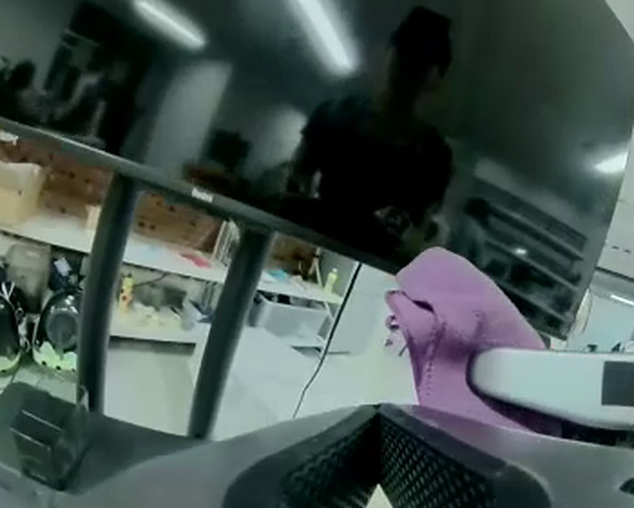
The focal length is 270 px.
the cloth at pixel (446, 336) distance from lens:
12.0 centimetres
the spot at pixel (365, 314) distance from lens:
278.5 centimetres
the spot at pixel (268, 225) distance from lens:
27.9 centimetres
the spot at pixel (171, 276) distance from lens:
211.8 centimetres
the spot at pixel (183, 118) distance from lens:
25.1 centimetres
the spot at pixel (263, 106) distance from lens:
26.5 centimetres
